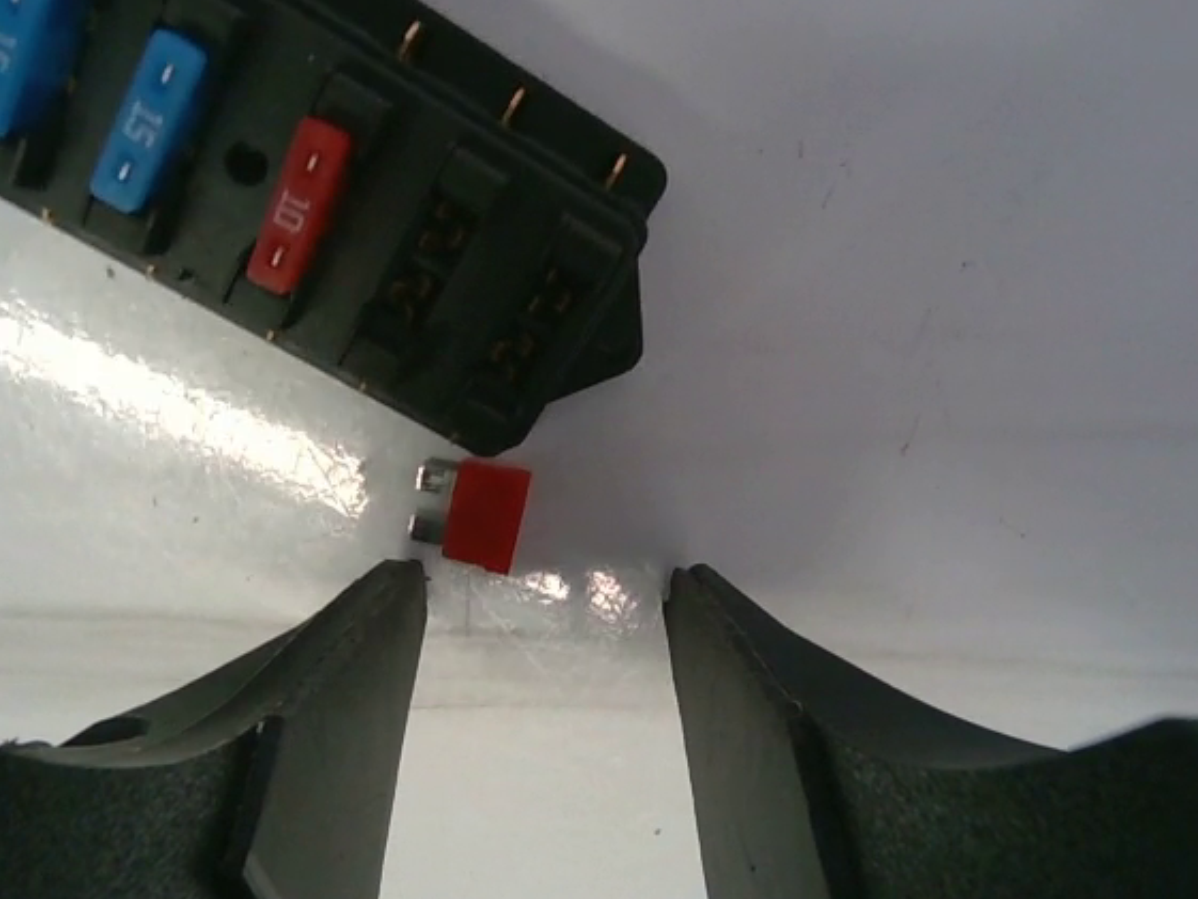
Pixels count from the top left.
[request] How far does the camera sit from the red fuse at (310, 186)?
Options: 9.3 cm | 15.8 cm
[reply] 9.3 cm
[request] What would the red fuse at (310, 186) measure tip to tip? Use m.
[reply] 0.020 m
